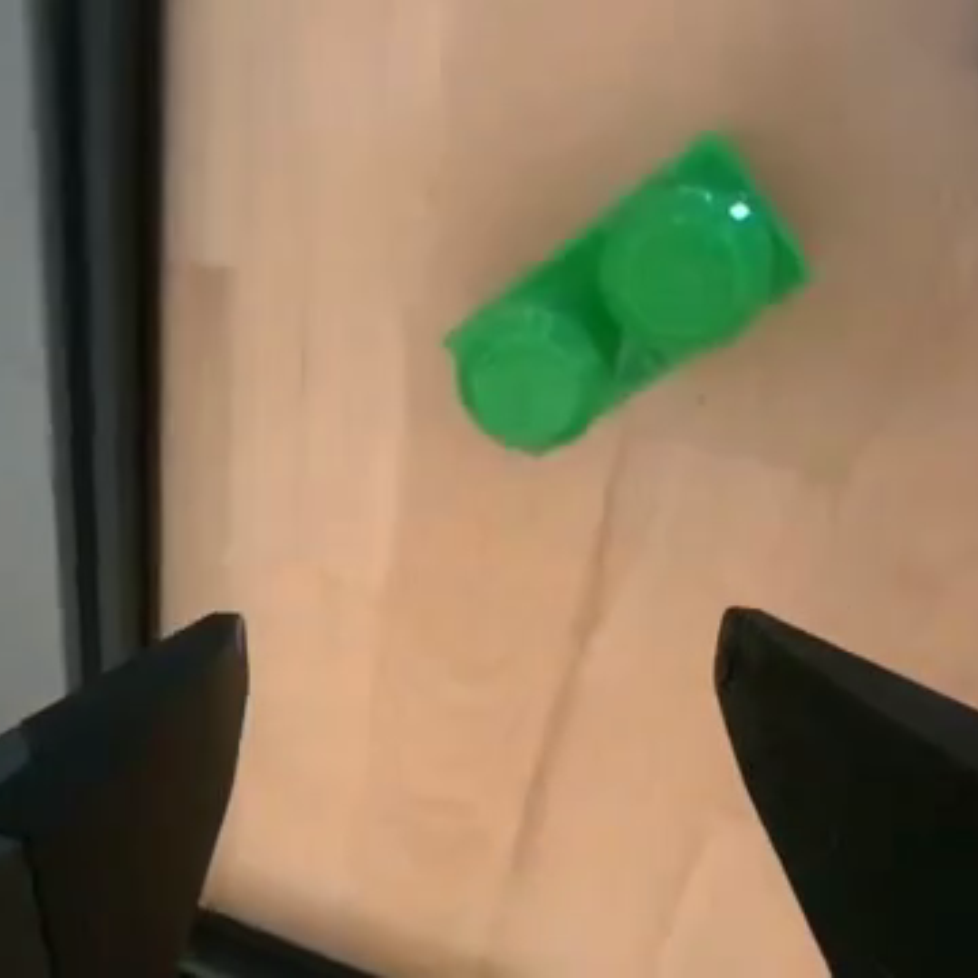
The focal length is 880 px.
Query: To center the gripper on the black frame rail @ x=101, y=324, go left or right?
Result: left
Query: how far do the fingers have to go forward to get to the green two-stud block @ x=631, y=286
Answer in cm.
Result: 4.0 cm
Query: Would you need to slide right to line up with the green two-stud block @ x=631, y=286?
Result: yes
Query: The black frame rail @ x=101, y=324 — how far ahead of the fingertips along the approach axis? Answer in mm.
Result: 102 mm
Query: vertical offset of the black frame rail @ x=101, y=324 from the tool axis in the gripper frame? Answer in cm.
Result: 2.4 cm up
